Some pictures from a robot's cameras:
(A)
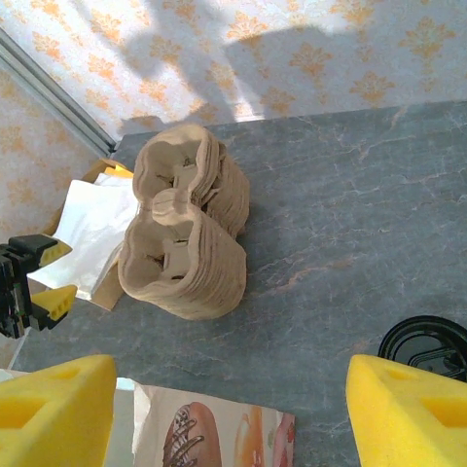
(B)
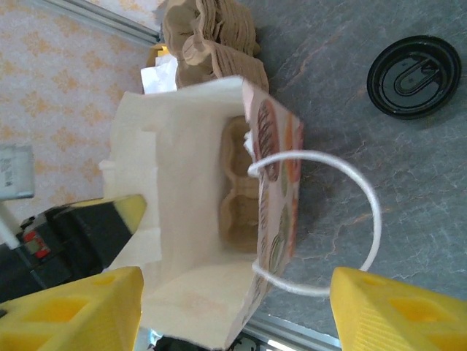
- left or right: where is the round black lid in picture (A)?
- Right
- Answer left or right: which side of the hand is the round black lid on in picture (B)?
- Right
